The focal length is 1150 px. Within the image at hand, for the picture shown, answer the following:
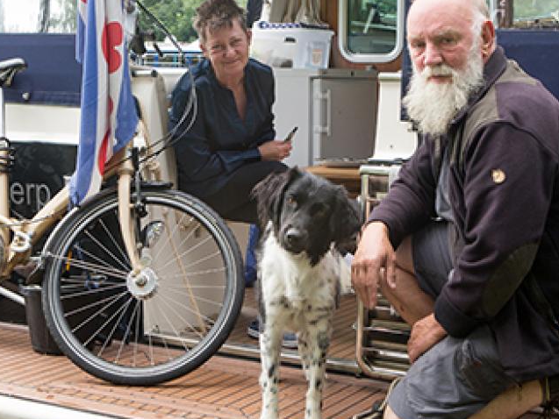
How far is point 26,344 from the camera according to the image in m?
4.76

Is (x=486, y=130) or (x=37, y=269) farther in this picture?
(x=37, y=269)

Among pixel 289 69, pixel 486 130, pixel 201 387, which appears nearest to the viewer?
pixel 486 130

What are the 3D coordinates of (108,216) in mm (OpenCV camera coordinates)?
(-678, 26, 4547)

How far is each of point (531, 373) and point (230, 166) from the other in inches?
76.1

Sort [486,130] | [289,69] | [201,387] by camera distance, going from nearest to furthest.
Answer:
[486,130] → [201,387] → [289,69]

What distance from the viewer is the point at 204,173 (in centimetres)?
473

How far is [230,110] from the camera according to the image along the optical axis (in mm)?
4816

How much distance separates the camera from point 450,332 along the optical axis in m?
3.28

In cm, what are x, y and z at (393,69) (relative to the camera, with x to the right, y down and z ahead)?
(64, -79, 652)

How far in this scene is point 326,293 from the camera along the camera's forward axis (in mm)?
3589

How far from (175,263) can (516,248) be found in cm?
202

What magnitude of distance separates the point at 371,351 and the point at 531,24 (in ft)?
4.06

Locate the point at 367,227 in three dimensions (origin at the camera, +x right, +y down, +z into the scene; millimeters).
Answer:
(268, 55, 3526)

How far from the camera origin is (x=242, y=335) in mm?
4842

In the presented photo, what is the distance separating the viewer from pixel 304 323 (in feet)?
11.8

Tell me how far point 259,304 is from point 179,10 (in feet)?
45.5

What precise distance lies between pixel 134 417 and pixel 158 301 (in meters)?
0.98

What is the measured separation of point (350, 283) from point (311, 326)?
0.22m

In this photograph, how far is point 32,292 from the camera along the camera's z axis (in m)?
4.52

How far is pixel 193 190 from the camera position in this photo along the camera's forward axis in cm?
480

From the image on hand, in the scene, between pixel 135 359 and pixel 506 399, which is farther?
pixel 135 359
